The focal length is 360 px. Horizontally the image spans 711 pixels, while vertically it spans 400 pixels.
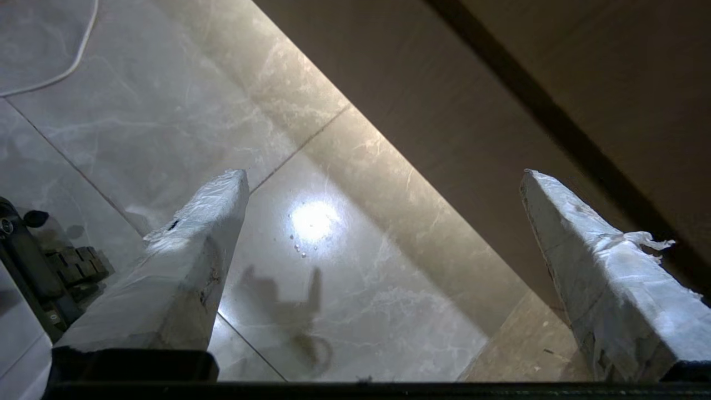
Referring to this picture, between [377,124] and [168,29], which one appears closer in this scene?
[377,124]

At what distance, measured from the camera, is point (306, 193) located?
71.7 centimetres

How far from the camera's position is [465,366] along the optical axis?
72.4cm

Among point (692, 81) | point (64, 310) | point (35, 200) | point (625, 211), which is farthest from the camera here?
point (35, 200)

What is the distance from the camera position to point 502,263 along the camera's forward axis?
768 millimetres

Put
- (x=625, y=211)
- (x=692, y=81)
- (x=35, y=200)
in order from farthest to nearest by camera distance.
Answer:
(x=35, y=200) → (x=625, y=211) → (x=692, y=81)

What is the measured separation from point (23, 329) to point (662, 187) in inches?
25.29

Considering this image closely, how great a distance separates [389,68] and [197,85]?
0.47 m

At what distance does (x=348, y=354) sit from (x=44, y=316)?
18.47 inches

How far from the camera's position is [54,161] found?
0.65 metres

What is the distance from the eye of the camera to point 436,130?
0.43 meters

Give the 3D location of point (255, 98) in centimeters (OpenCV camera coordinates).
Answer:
(-20.9, -20.9, 72.2)

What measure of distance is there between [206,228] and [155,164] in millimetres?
674

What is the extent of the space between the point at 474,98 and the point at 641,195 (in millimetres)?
158

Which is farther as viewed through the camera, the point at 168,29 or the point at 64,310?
the point at 168,29

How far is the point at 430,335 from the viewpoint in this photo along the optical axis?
72.2cm

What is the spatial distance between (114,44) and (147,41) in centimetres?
6.0

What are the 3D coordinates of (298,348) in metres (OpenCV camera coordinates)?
(-0.114, 0.275, 0.677)

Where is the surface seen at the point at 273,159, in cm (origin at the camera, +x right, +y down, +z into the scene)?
(-17.0, -8.4, 71.4)

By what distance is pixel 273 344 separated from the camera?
67.0cm

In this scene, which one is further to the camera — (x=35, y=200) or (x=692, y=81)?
(x=35, y=200)

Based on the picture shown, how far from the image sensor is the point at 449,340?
2.385ft

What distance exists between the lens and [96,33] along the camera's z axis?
26.91 inches
